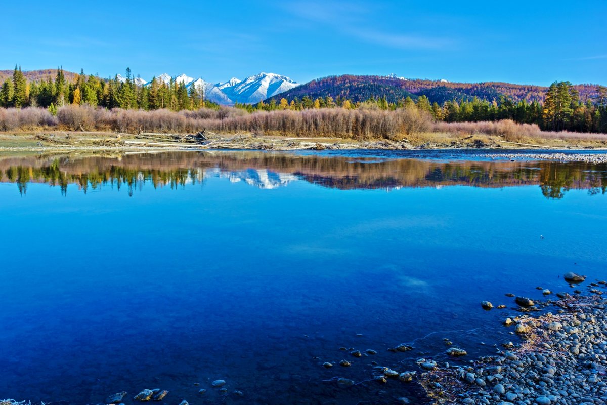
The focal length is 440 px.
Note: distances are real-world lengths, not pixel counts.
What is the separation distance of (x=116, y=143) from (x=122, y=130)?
13560 mm

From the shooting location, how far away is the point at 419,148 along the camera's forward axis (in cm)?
4428

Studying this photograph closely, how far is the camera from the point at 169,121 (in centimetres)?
5225

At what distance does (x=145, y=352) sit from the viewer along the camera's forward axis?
4.38 meters

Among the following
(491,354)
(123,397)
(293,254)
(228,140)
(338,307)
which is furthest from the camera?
(228,140)

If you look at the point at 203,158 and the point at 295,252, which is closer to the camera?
the point at 295,252

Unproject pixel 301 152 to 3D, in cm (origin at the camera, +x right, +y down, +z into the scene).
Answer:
(-19, -425, 3678)

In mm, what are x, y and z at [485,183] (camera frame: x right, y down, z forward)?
(7498, -801, 17891)

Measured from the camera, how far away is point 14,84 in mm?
77750

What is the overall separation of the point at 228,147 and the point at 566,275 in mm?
34560

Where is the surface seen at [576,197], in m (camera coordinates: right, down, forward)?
(9.12, -0.18, 14.51)

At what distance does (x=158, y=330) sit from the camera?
4836 mm

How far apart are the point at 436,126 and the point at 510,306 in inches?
2218

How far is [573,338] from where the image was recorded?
4.81 meters

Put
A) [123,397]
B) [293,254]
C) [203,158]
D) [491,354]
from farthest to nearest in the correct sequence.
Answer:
[203,158] > [293,254] > [491,354] > [123,397]

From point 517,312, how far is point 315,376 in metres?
2.98

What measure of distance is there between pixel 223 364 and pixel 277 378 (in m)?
0.57

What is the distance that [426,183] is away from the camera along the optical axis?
56.3ft

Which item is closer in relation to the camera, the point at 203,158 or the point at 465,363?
the point at 465,363

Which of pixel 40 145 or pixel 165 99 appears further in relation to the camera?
pixel 165 99

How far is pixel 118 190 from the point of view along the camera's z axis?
14109mm

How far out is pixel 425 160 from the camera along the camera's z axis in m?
29.0

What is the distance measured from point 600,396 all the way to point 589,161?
32311 millimetres
